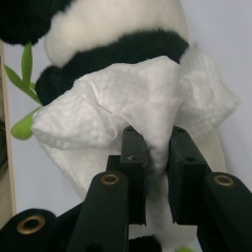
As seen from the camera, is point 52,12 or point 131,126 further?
point 52,12

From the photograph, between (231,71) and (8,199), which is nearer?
(231,71)

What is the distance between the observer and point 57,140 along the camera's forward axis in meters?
0.097

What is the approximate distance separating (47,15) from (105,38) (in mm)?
43

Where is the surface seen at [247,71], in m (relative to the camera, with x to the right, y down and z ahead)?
(0.143, -0.065, 0.265)

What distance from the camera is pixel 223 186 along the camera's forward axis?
64 mm

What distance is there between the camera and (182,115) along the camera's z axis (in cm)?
10.2

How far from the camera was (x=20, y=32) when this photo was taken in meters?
0.159

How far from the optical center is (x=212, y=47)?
278 mm

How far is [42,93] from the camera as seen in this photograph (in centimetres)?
16.1

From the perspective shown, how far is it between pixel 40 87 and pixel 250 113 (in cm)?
21.5

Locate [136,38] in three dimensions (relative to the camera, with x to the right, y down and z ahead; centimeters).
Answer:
(0.6, -5.4, 14.1)

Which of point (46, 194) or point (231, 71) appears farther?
point (231, 71)

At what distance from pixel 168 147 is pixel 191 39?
23.4cm

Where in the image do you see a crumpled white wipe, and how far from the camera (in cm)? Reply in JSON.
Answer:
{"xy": [128, 107], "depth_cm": 9.5}

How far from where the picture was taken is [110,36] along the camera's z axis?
0.141 metres

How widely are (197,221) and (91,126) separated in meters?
0.053

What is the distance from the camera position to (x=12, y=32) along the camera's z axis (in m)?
0.159
